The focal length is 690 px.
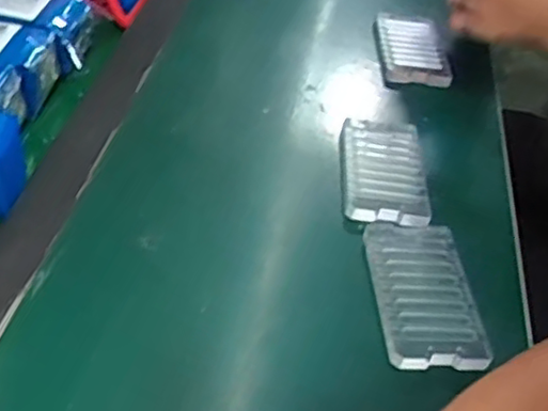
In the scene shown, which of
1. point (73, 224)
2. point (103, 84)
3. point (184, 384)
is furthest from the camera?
point (103, 84)

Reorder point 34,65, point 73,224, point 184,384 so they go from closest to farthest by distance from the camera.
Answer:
1. point 184,384
2. point 73,224
3. point 34,65

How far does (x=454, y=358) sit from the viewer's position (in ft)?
1.53

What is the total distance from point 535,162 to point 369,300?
0.914 feet

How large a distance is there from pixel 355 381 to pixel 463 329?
0.09 meters

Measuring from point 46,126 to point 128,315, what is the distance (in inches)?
9.81

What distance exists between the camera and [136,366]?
0.44m

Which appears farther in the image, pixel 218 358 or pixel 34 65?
pixel 34 65

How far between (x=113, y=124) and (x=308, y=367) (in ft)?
0.92

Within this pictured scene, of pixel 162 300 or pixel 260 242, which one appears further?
pixel 260 242

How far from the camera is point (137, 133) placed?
59.7 cm

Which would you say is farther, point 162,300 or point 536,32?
point 536,32

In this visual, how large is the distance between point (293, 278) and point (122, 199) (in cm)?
14.5

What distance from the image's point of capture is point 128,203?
1.747 feet

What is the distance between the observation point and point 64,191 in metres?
0.54

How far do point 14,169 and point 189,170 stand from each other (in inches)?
5.48

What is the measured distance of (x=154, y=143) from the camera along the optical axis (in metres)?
0.59

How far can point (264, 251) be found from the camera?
52.8cm

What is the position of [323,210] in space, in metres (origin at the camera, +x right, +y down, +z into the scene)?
(0.040, 0.004, 0.565)

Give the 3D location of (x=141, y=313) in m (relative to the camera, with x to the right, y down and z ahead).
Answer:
(-0.089, 0.073, 0.469)

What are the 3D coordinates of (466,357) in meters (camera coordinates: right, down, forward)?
(0.128, 0.101, 0.464)

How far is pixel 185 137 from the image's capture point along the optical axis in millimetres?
608

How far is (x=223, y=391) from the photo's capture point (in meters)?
0.44
